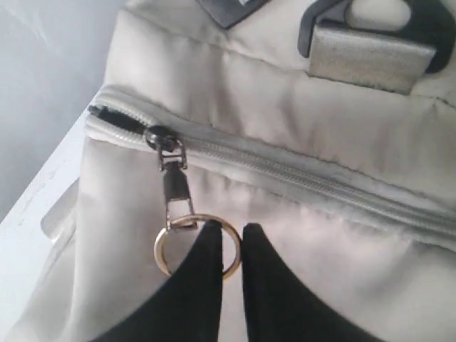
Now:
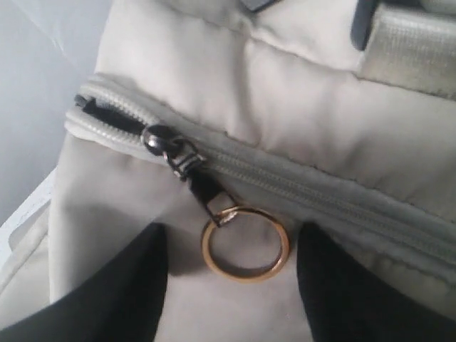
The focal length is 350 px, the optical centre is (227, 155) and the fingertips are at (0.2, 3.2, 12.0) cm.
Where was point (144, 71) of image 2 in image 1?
[143, 80]
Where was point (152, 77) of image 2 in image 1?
[150, 85]
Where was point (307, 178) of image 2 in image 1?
[280, 157]
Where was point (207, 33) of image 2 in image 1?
[192, 48]
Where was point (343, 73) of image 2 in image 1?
[297, 72]
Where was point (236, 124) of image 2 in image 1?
[218, 118]
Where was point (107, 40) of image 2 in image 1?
[111, 57]
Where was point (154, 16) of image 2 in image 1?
[149, 37]
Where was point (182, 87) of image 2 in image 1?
[174, 92]
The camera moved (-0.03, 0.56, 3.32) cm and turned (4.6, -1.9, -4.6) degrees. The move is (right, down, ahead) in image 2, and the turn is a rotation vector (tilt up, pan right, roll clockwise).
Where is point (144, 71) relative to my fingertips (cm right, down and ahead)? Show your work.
In image 1: (143, 80)
Lens distortion: small
With the camera's turn undone = (143, 80) rotated by (-4.6, 1.9, 4.6) degrees = (161, 103)
Disparity in y = 103 - 71 = 32 px
Pixels from centre = 103 - 155 = -52 px
Depth = (focal length * move down - pixels from centre * move ahead) / disparity = (350 * 0.56 - (-52) * 3.32) / 32 = (196 - (-172.64)) / 32 = 368.64 / 32 = 11.5 cm
Right of the camera = (x - centre x) * depth / focal length = (144 - 227) * 11.5 / 350 = -2.7 cm
Down from the camera = (y - centre y) * depth / focal length = (71 - 155) * 11.5 / 350 = -2.8 cm
From the fingertips = (right, down, depth) - fingertips = (-2.7, -2.8, 11.5) - (0.2, 3.2, 12.0) = (-2.9, -6.0, -0.5) cm
Between the fingers? no
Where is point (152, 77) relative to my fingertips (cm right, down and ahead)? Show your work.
In image 1: (150, 85)
Lens distortion: small
With the camera's turn undone = (150, 85) rotated by (-4.6, 1.9, 4.6) degrees = (168, 109)
Disparity in y = 109 - 77 = 32 px
Pixels from centre = 109 - 155 = -46 px
Depth = (focal length * move down - pixels from centre * move ahead) / disparity = (350 * 0.56 - (-46) * 3.32) / 32 = (196 - (-152.72)) / 32 = 348.72 / 32 = 10.9 cm
Right of the camera = (x - centre x) * depth / focal length = (152 - 227) * 10.9 / 350 = -2.3 cm
Down from the camera = (y - centre y) * depth / focal length = (77 - 155) * 10.9 / 350 = -2.4 cm
From the fingertips = (right, down, depth) - fingertips = (-2.3, -2.4, 10.9) - (0.2, 3.2, 12.0) = (-2.5, -5.6, -1.1) cm
Between the fingers? no
